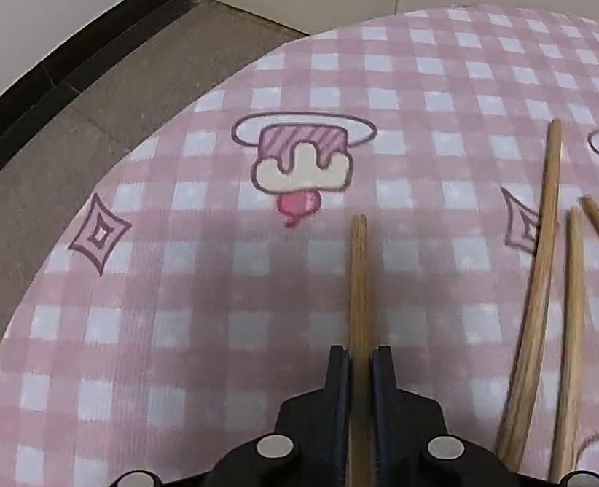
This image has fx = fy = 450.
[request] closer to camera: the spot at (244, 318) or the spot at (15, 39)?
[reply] spot at (244, 318)
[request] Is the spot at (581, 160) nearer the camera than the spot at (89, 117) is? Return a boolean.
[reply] True
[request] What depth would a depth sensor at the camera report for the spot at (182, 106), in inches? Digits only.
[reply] 45.5
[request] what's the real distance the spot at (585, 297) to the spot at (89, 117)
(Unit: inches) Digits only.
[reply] 51.6
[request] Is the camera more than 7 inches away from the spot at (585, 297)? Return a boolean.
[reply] False
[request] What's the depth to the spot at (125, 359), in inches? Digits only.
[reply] 5.1
